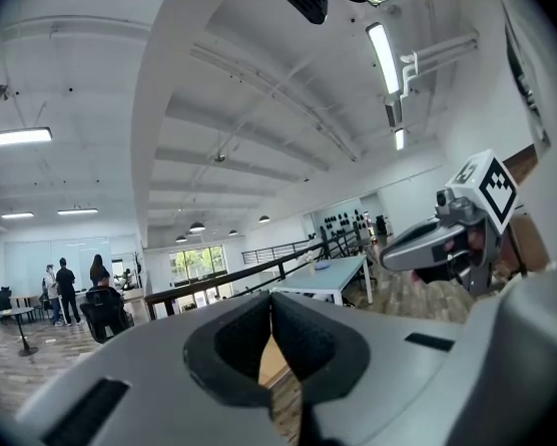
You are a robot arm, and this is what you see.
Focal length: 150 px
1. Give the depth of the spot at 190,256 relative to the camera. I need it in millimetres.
~6052 millimetres.
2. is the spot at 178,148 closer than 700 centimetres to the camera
Yes.
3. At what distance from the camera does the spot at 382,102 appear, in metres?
~2.380 metres.
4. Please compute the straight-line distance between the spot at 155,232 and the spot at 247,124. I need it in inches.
~243.2 inches.
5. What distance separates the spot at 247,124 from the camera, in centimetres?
~274.7 centimetres.
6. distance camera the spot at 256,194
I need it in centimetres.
~631.7 centimetres.
